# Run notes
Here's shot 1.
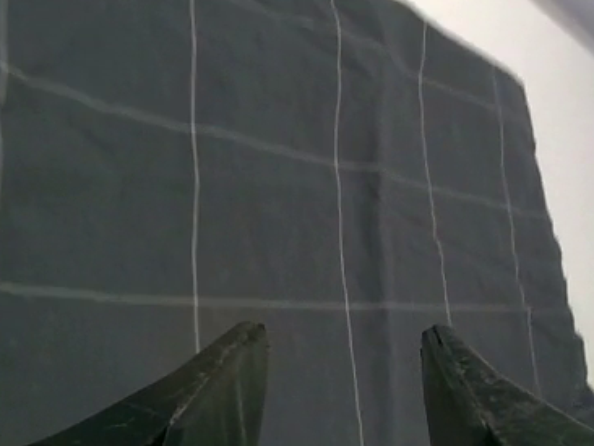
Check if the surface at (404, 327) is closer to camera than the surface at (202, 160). No.
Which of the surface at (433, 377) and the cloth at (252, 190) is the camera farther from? The cloth at (252, 190).
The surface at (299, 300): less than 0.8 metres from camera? Yes.
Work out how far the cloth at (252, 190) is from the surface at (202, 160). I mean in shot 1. About 0.031 metres.
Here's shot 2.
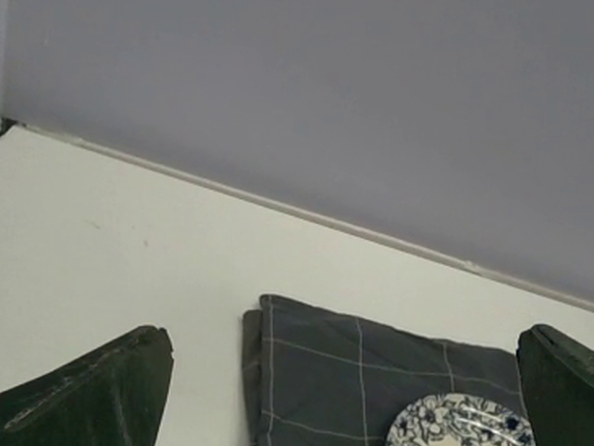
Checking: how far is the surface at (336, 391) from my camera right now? About 0.581 metres.
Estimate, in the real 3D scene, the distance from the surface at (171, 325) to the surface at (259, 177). About 0.278 metres.
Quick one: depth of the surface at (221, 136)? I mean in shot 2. About 0.788 metres.
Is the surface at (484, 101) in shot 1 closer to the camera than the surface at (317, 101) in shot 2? Yes.
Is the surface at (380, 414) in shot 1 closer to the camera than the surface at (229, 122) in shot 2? Yes.
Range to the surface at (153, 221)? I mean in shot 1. About 0.302 metres.
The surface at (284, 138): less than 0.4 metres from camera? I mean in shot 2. No.
